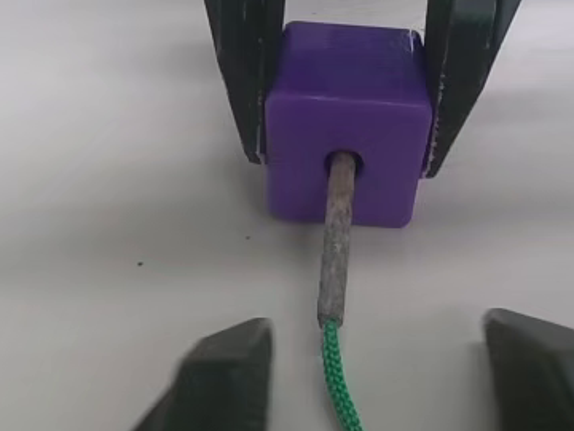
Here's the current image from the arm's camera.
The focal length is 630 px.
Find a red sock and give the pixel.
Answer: Not in view.
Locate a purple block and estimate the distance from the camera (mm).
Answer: (348, 120), 110 millimetres
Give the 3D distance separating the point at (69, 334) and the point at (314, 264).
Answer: Approximately 46 millimetres.
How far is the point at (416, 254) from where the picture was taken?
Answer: Approximately 121 millimetres.
